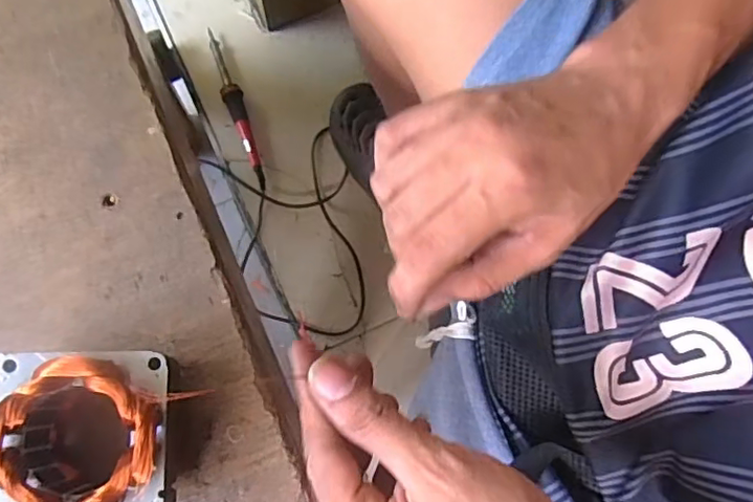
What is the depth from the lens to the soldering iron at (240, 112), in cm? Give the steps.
Edge pixels: (210, 29), (264, 192)
True size across the view ≈ 23.9 cm
Apparent size = √((264 - 210)² + (192 - 29)²) = 172 px
Focal length ≈ 600 px
Distance = focal length × true size / apparent size = 600 × 23.9 / 172 = 83.4 cm
